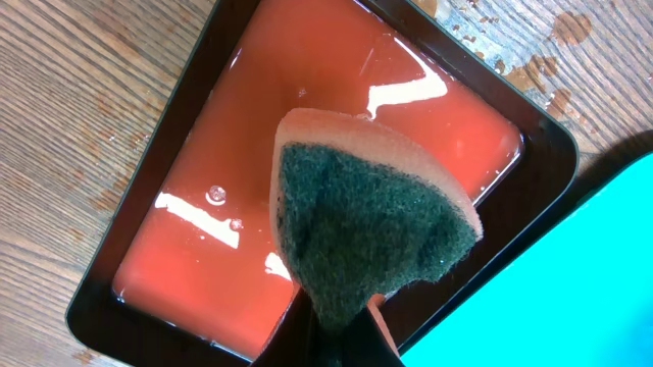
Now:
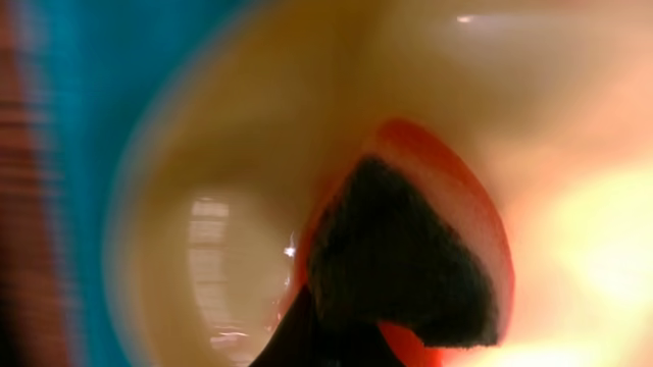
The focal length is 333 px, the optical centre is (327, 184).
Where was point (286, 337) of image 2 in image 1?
on the gripper
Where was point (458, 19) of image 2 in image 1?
out of view
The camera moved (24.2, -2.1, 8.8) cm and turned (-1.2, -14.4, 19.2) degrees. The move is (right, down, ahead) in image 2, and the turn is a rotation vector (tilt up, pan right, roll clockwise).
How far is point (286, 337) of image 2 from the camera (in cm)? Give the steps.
In image 1: it moves with the camera, so can't triangulate
Estimated depth: about 6.3 cm
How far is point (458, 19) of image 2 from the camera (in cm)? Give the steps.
In image 1: out of view, so can't triangulate
Estimated depth: about 7.3 cm
